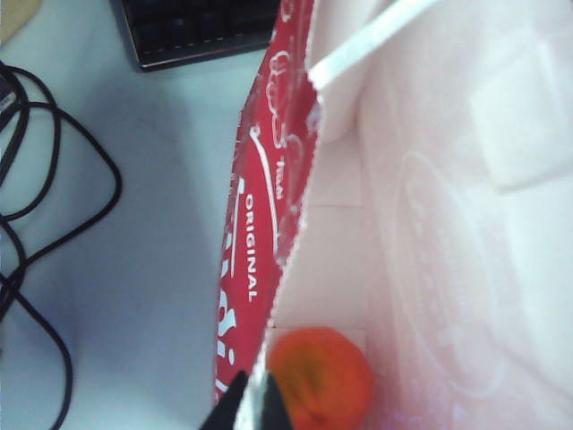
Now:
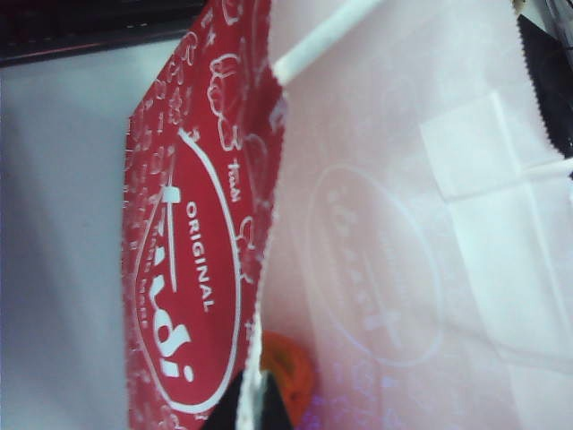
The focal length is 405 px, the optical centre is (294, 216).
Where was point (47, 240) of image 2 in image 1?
[210, 224]
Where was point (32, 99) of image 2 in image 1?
[203, 95]
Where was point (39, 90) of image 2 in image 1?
[209, 86]
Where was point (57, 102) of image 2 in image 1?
[224, 98]
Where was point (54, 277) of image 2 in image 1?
[214, 258]
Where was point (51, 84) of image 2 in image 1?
[219, 81]
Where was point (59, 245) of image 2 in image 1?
[220, 229]
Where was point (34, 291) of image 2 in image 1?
[198, 269]
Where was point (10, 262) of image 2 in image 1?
[180, 241]
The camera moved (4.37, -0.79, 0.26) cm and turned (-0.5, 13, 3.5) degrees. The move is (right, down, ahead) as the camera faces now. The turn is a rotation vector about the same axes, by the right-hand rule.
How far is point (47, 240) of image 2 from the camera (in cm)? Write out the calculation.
In image 1: (210, 224)
Lens distortion: small
Corrected for the turn = (210, 224) rotated by (0.5, -13, -3.5) degrees = (108, 229)
Disparity in x = 108 - 47 = 61 px
Pixels from centre = 108 - 294 = -186 px
Depth = (focal length * move right - pixels from centre * move ahead) / disparity = (405 * 4.37 - (-186) * 0.26) / 61 = (1769.85 - (-48.36)) / 61 = 1818.21 / 61 = 29.8 cm
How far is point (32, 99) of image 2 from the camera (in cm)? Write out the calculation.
In image 1: (203, 95)
Lens distortion: small
Corrected for the turn = (203, 95) rotated by (0.5, -13, -3.5) degrees = (91, 90)
Disparity in x = 91 - 32 = 59 px
Pixels from centre = 91 - 294 = -203 px
Depth = (focal length * move right - pixels from centre * move ahead) / disparity = (405 * 4.37 - (-203) * 0.26) / 59 = (1769.85 - (-52.78)) / 59 = 1822.63 / 59 = 30.9 cm
